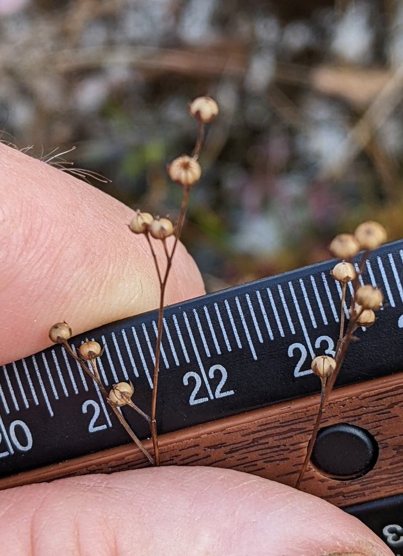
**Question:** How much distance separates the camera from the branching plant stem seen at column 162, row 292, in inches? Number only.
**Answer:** 3.2

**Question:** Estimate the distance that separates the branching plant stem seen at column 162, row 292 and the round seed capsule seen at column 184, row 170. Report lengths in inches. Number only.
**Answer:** 0.5

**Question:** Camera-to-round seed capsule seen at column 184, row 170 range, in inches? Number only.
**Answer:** 3.1

